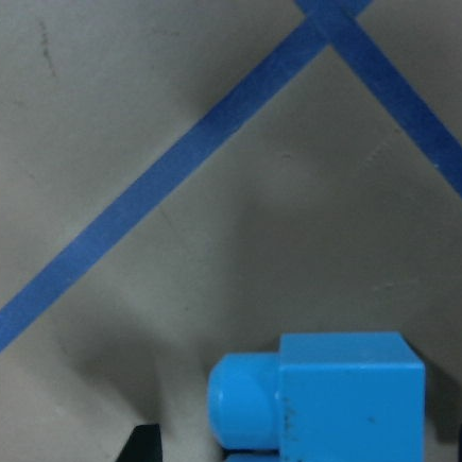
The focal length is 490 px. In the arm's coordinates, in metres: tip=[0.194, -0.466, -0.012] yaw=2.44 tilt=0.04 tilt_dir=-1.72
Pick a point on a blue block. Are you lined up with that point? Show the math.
Blue block: pixel (353, 404)
Spot straight below the gripper: (314, 433)
Error right in the image ≈ 0.009 m
Error up in the image ≈ 0.022 m
Image right, in the arm's axes = (cos(yaw), sin(yaw)) = (cos(2.44), sin(2.44)) = (-0.764, 0.645)
Image up, in the arm's axes = (-sin(yaw), cos(yaw)) = (-0.645, -0.764)
Move = error right * image right + error up * image up = 0.009 * (-0.764, 0.645) + 0.022 * (-0.645, -0.764) = (-0.021, -0.011) m
New position = tip + move = (0.194, -0.466) + (-0.021, -0.011) = (0.173, -0.477) m
Distance to move = sqrt((-0.021)^2 + (-0.011)^2) = 0.024 m
Lined up (within 0.02 m)? 0.024 >= 0.02, so no
